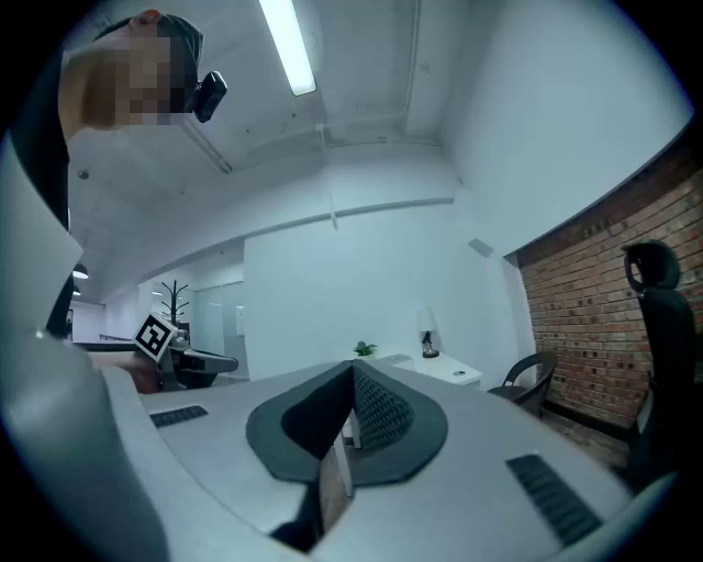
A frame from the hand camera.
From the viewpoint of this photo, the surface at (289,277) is 1.50 metres away.
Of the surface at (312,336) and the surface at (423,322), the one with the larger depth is the surface at (312,336).
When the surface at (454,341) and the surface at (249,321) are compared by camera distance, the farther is the surface at (249,321).
